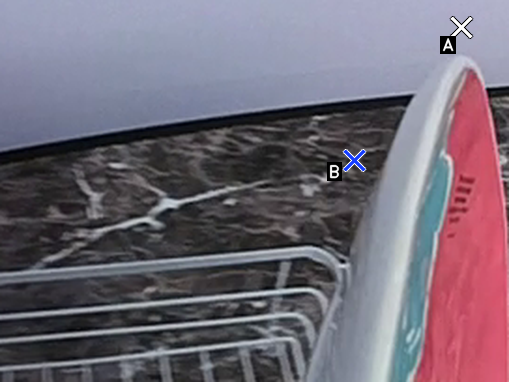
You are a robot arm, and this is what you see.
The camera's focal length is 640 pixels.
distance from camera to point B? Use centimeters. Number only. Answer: 66.1
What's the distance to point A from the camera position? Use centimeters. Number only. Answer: 71.0
